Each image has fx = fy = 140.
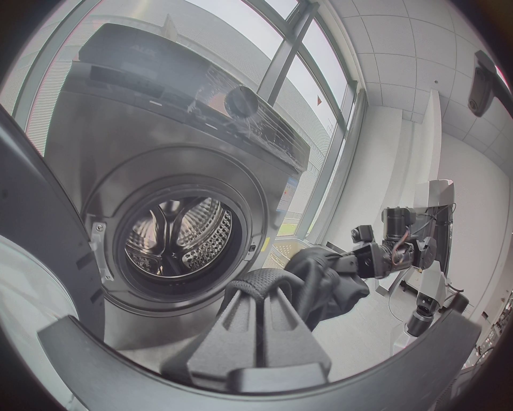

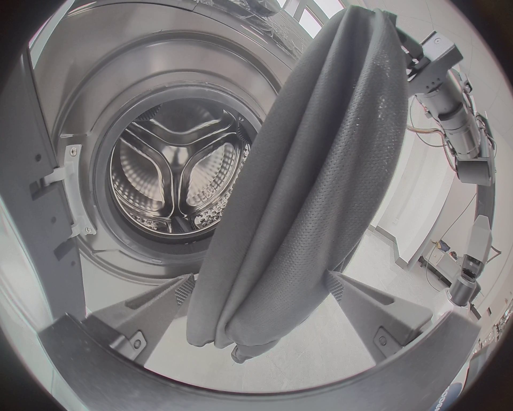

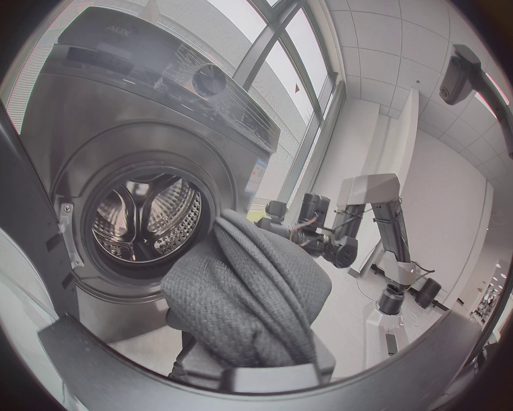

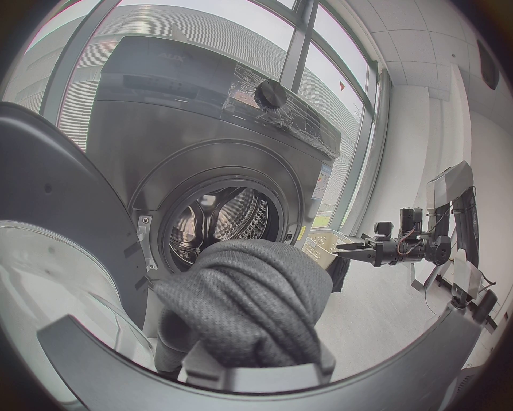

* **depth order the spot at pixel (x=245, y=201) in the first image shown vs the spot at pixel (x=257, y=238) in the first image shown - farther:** The spot at pixel (x=257, y=238) in the first image shown.
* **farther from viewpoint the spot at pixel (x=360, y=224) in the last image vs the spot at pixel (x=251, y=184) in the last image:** The spot at pixel (x=360, y=224) in the last image.
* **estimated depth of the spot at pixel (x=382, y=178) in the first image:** 166.5 centimetres.
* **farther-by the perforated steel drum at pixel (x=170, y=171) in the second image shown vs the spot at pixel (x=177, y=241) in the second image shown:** 11.5 centimetres.
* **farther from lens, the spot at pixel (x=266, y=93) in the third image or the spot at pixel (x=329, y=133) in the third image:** The spot at pixel (x=329, y=133) in the third image.
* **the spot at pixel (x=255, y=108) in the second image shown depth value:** 19.9 centimetres.
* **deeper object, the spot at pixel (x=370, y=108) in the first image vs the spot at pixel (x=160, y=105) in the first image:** The spot at pixel (x=370, y=108) in the first image.
